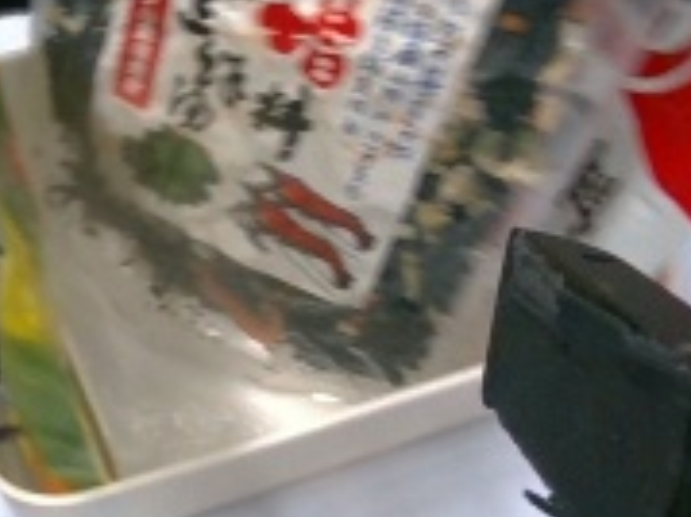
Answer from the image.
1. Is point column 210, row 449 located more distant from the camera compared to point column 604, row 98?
Yes
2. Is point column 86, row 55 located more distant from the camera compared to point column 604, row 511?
Yes
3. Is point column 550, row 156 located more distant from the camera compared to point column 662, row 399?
Yes
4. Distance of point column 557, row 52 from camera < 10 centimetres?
No
